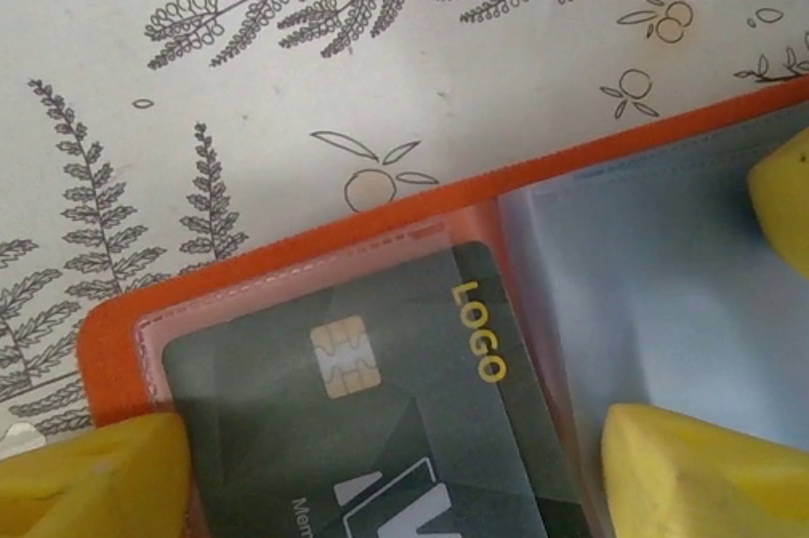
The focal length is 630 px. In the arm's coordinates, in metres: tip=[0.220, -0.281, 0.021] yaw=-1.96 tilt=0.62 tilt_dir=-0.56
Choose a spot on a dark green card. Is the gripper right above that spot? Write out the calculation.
Dark green card: at (348, 453)
Spot straight below the gripper: (395, 440)
Error right in the image: about -0.008 m
Error up in the image: about -0.002 m
Image right, in the arm's axes = (cos(yaw), sin(yaw)) = (cos(-1.96), sin(-1.96)) = (-0.379, -0.925)
Image up, in the arm's axes = (-sin(yaw), cos(yaw)) = (0.925, -0.379)
Move = error right * image right + error up * image up = -0.008 * (-0.379, -0.925) + (-0.002) * (0.925, -0.379) = (0.001, 0.008) m
Goal = tip + move = (0.220, -0.281) + (0.001, 0.008) = (0.221, -0.273) m
Distance to move = sqrt(0.001^2 + 0.008^2) = 0.008 m
Lined up (within 0.02 m)? 0.008 < 0.02, so yes
